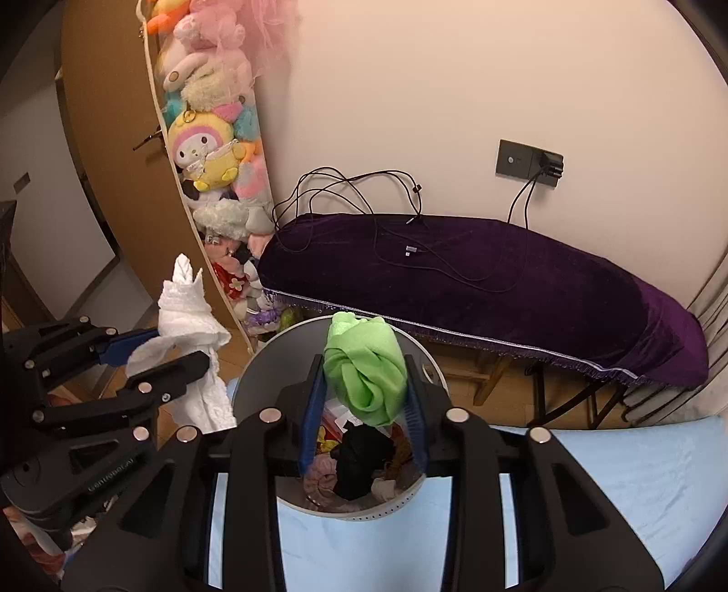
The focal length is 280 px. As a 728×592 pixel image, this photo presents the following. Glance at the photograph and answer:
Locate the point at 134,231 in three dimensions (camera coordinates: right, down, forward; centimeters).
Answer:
(-108.9, -29.7, 98.3)

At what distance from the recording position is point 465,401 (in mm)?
983

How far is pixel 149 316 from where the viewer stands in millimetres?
1427

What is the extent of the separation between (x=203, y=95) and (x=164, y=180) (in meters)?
0.48

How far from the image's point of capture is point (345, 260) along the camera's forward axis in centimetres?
64.1

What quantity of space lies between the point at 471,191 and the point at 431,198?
0.357 feet

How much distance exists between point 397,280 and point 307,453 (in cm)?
53.0

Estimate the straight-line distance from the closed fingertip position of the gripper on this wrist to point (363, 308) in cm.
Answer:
49.1

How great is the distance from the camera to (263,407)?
12.43 inches

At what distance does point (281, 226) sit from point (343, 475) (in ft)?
2.25

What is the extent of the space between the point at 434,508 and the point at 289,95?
3.188ft

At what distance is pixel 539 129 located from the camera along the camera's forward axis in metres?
0.47

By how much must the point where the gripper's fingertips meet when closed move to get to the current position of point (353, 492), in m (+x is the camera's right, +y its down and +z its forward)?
(-0.016, 0.256, 0.207)

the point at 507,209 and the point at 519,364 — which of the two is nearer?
the point at 507,209

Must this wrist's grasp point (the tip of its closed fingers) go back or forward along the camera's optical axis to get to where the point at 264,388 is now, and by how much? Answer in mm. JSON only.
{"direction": "forward", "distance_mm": 189}

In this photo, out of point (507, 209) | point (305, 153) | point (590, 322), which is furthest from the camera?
point (305, 153)

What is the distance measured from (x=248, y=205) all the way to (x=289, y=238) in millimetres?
144

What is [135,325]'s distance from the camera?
135.9 cm

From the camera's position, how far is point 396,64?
1.575 feet

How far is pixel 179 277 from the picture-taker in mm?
142

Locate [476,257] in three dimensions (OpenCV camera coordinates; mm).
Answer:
(248, -81, 584)

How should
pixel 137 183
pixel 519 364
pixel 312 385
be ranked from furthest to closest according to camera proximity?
pixel 519 364 > pixel 137 183 > pixel 312 385

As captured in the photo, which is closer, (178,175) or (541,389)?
(178,175)

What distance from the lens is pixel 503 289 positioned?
53.3cm

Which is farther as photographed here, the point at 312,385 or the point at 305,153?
the point at 305,153

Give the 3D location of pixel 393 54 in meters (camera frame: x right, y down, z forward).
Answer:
(0.067, -0.540, 0.461)

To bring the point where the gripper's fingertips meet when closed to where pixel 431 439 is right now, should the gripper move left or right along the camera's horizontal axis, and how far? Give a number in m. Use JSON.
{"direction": "right", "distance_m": 0.018}
